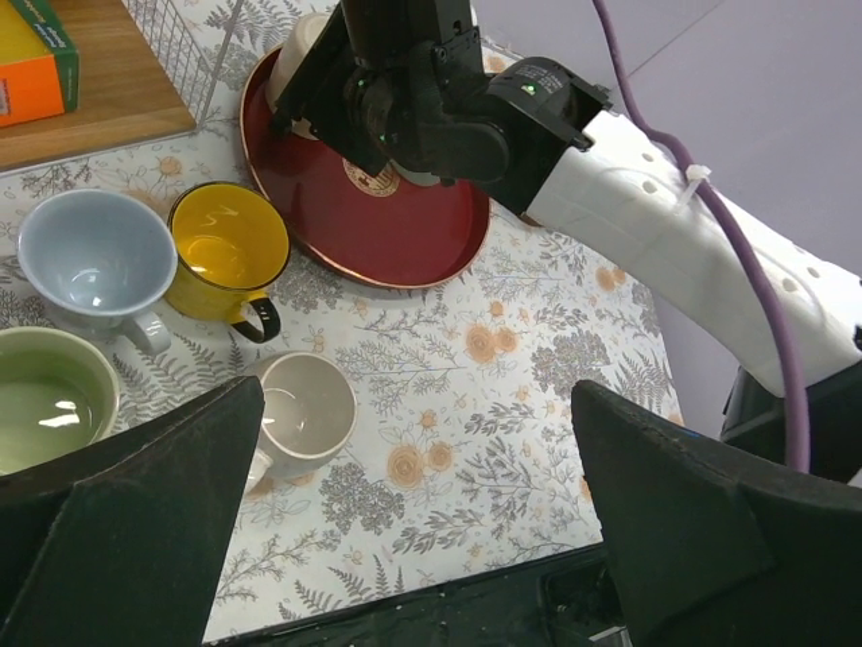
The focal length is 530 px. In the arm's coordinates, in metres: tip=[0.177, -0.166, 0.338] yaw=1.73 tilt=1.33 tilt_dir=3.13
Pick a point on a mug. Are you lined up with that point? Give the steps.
Mug: pixel (97, 252)
Where the gripper would land if lowered straight down: (172, 488)
Gap right in the picture ~ -0.085 m
Gap up in the picture ~ 0.149 m
Picture right, in the arm's axes = (cos(yaw), sin(yaw)) = (cos(1.73), sin(1.73)) = (-0.159, 0.987)
Picture up, in the arm's axes = (-sin(yaw), cos(yaw)) = (-0.987, -0.159)
Move = gap right * picture right + gap up * picture up = -0.085 * (-0.159, 0.987) + 0.149 * (-0.987, -0.159) = (-0.134, -0.108) m
Target = tip + move = (0.177, -0.166) + (-0.134, -0.108) = (0.043, -0.274) m
Length of the move = sqrt((-0.134)**2 + (-0.108)**2) = 0.172 m
Lined up (within 0.02 m)? 0.172 >= 0.02, so no
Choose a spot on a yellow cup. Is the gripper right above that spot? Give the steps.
Yellow cup: pixel (229, 232)
Where the gripper would land if lowered straight down: (172, 488)
Gap right in the picture ~ 0.003 m
Gap up in the picture ~ 0.206 m
Picture right, in the arm's axes = (cos(yaw), sin(yaw)) = (cos(1.73), sin(1.73)) = (-0.159, 0.987)
Picture up, in the arm's axes = (-sin(yaw), cos(yaw)) = (-0.987, -0.159)
Move = gap right * picture right + gap up * picture up = 0.003 * (-0.159, 0.987) + 0.206 * (-0.987, -0.159) = (-0.204, -0.030) m
Target = tip + move = (0.177, -0.166) + (-0.204, -0.030) = (-0.027, -0.196) m
Length of the move = sqrt((-0.204)**2 + (-0.030)**2) = 0.206 m
Lined up (within 0.02 m)? 0.206 >= 0.02, so no
